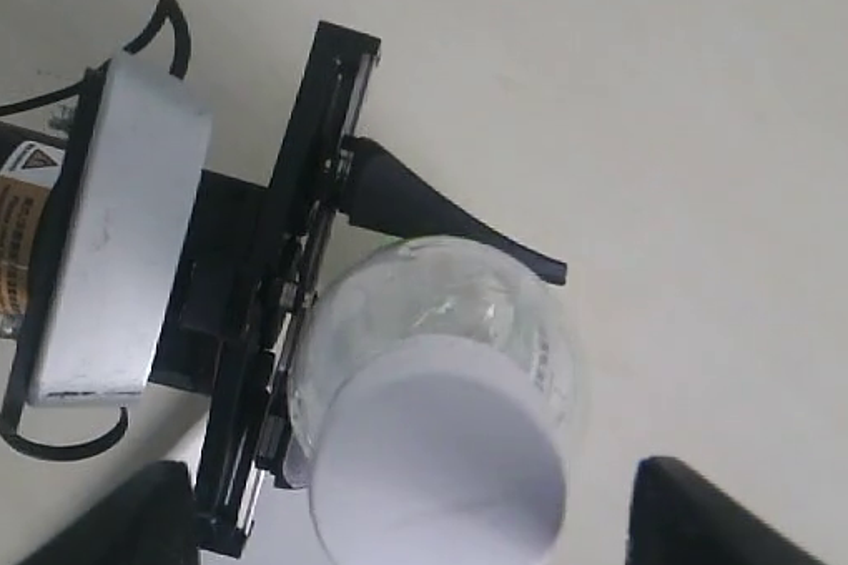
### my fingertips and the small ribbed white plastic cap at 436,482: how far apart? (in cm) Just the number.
0.8

